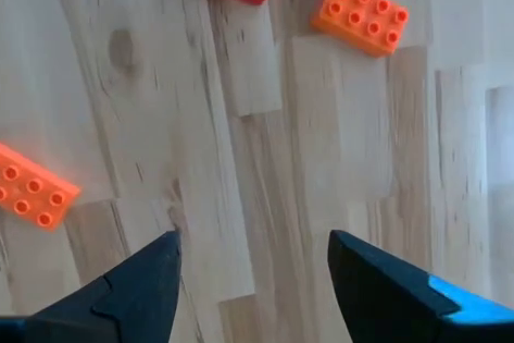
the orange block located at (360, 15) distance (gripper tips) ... 20.9cm
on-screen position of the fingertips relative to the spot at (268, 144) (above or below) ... below
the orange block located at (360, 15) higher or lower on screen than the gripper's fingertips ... higher
